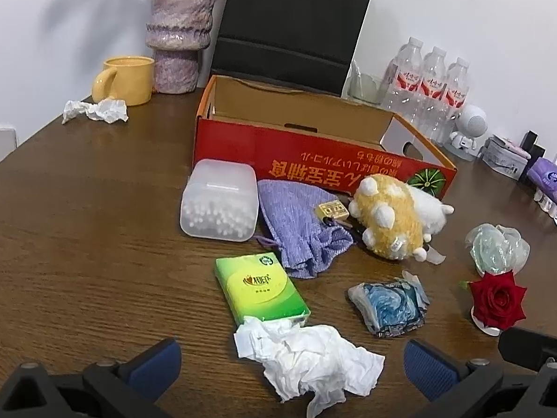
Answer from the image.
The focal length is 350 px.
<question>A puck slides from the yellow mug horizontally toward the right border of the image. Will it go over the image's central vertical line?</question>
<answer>yes</answer>
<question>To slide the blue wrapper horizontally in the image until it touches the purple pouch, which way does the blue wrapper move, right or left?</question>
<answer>left</answer>
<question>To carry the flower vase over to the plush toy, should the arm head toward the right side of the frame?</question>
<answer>yes</answer>
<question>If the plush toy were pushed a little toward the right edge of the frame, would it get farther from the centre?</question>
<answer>yes</answer>
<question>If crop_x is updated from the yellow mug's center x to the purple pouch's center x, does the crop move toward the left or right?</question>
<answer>right</answer>
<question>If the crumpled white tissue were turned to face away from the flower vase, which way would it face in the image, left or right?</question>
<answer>right</answer>
